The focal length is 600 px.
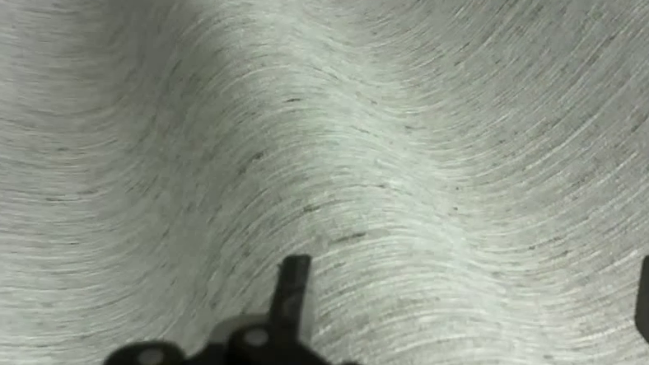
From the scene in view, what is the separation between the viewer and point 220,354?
0.12 m

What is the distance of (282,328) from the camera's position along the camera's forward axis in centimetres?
12.1

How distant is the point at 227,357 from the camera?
11.3 centimetres

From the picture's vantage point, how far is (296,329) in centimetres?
12.4

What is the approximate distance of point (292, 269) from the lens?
0.15 m
